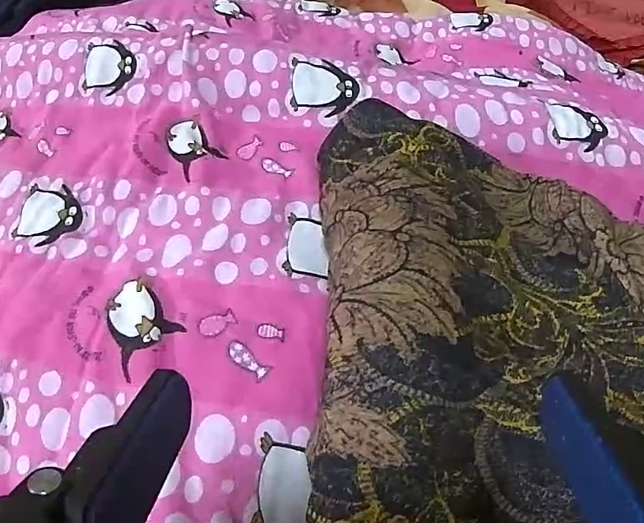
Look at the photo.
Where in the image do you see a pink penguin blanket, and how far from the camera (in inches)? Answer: 108,210, 11.9 in
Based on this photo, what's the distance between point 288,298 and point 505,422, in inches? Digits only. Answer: 4.9
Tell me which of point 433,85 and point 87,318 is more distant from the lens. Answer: point 433,85
